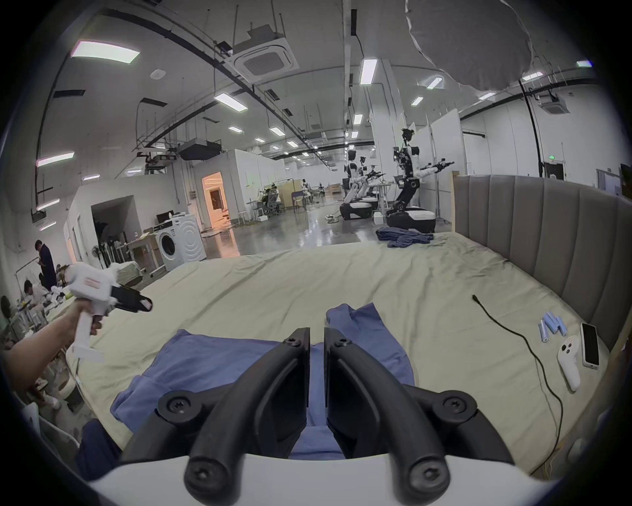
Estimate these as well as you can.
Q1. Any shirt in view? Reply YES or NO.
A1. YES

